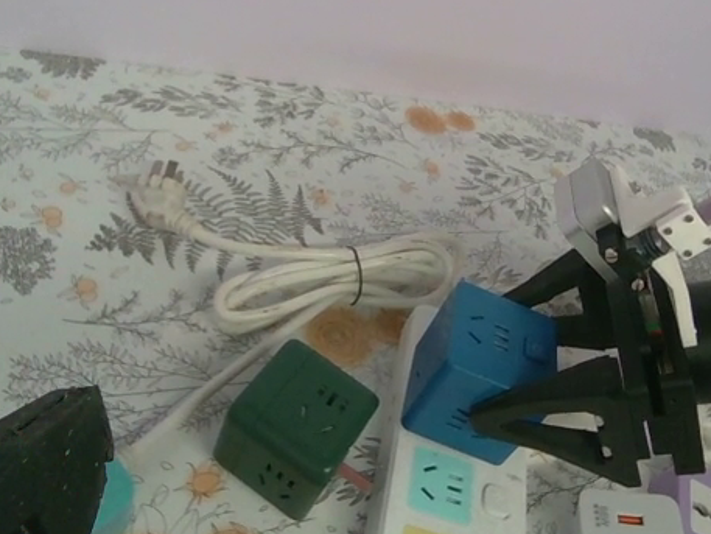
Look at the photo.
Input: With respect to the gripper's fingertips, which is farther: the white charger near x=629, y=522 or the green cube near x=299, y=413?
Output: The white charger
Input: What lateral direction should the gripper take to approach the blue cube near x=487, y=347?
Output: Right
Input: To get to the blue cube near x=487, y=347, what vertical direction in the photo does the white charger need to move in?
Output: Up
